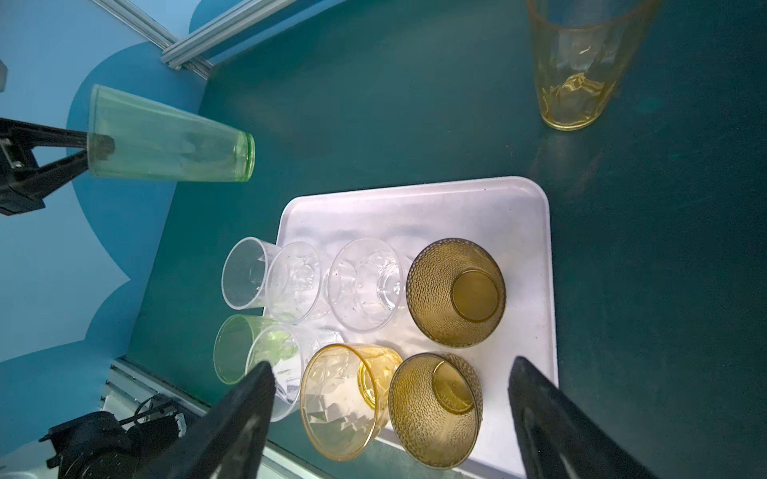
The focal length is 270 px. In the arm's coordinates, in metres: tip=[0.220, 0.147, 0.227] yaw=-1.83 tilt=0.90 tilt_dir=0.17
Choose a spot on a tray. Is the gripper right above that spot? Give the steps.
Tray: at (493, 212)
Where the gripper would land: (481, 345)
Offset right in the picture ≈ 0.027 m
Offset up in the picture ≈ 0.131 m
Picture right, in the arm's axes = (cos(yaw), sin(yaw)) = (cos(-1.83), sin(-1.83)) = (-0.256, -0.967)
Picture up, in the arm's axes = (-sin(yaw), cos(yaw)) = (0.967, -0.256)
Move = offset right × picture right + offset up × picture up = 0.027 × (-0.256, -0.967) + 0.131 × (0.967, -0.256) = (0.120, -0.060) m
Target = tip + move = (0.220, 0.147) + (0.120, -0.060) = (0.340, 0.087) m
Distance to move = √(0.120² + (-0.060)²) = 0.134 m
Lined up (within 0.02 m)? 0.134 ≥ 0.02, so no
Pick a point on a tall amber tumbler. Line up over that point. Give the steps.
Tall amber tumbler: at (587, 34)
Where the gripper would land: (481, 345)
Offset right in the picture ≈ 0.107 m
Offset up in the picture ≈ 0.192 m
Picture right, in the arm's axes = (cos(yaw), sin(yaw)) = (cos(-1.83), sin(-1.83)) = (-0.256, -0.967)
Picture up, in the arm's axes = (-sin(yaw), cos(yaw)) = (0.967, -0.256)
Move = offset right × picture right + offset up × picture up = 0.107 × (-0.256, -0.967) + 0.192 × (0.967, -0.256) = (0.158, -0.153) m
Target = tip + move = (0.220, 0.147) + (0.158, -0.153) = (0.378, -0.006) m
Distance to move = √(0.158² + (-0.153)²) = 0.220 m
Already lined up (within 0.02 m)? 0.220 ≥ 0.02, so no
